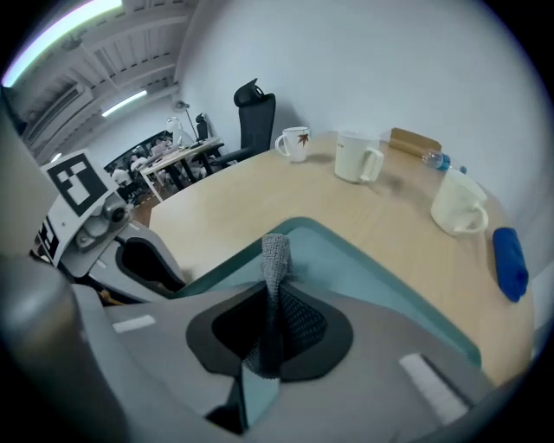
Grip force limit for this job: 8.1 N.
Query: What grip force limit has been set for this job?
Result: 8.1 N
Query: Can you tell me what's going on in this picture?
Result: A gripper holds a grey cloth over a greenish tray on a light wooden table, with white mugs, a plastic bottle and a rolled blue cloth nearby and an office area in the background.
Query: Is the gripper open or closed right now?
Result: Closed on a grey cloth
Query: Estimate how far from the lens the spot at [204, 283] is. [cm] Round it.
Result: 14 centimetres
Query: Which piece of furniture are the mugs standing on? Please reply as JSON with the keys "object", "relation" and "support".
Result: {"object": "mugs", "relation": "on", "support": "table"}
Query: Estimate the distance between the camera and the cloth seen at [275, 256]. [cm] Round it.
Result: 11 centimetres
